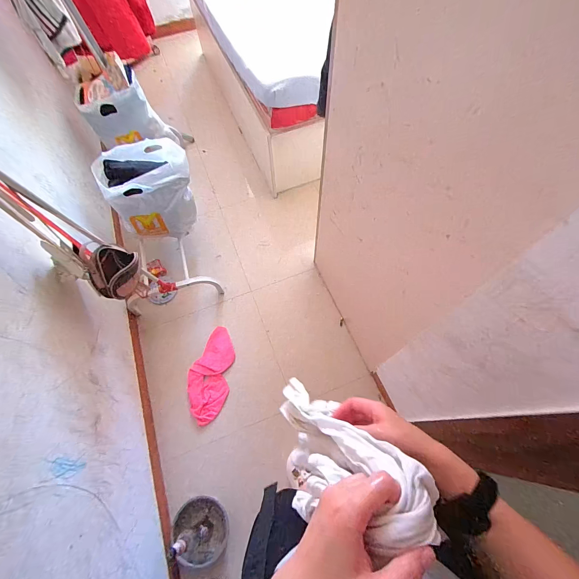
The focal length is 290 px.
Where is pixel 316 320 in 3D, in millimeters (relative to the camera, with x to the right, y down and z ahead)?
(134, 154, 1432)

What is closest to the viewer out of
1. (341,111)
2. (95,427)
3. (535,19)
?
(535,19)

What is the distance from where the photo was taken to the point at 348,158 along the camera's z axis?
80.8cm

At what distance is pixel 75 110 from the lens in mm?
1618

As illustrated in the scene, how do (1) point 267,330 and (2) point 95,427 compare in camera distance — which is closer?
(2) point 95,427

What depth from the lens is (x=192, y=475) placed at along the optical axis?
113.6cm

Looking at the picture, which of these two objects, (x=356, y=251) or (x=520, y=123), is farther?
(x=356, y=251)

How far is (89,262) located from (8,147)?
0.58 metres

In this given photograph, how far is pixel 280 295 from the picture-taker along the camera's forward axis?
1498mm

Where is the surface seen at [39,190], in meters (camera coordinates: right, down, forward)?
(-0.980, -0.388, 1.138)

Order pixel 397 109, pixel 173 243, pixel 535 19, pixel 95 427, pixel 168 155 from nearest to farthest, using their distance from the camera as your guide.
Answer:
pixel 535 19 → pixel 397 109 → pixel 95 427 → pixel 168 155 → pixel 173 243

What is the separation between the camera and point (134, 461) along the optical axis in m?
0.99

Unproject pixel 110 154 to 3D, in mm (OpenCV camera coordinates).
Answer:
(-777, -588, 1260)

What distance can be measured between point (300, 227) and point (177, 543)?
1.47 metres

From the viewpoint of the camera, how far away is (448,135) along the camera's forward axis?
47.5 centimetres

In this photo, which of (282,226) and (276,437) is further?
(282,226)

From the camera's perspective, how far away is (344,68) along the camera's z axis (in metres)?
0.68

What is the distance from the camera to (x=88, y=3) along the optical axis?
158.1 cm

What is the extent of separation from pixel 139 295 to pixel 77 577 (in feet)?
3.04

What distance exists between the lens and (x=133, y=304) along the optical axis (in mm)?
1357

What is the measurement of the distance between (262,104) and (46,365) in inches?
52.91

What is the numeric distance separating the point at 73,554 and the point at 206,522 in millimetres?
461

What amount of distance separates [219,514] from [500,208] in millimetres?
1303
